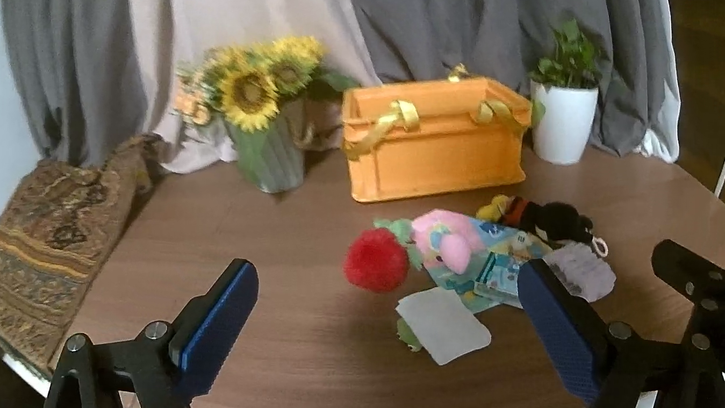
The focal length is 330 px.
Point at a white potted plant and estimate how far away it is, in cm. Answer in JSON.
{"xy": [566, 80], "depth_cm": 55.8}
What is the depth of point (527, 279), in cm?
10.0
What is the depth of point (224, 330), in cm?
7.7
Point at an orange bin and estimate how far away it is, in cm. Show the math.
Location: (413, 139)
Opposite edges: (343, 148), (530, 125)
Span in pixels = sqrt((530 - 343)^2 + (148 - 125)^2) = 188 px
Real span ≈ 28.9 cm
Depth = focal length * real span / span in pixels = 330 * 28.9 / 188 = 50.7 cm
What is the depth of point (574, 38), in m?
0.530
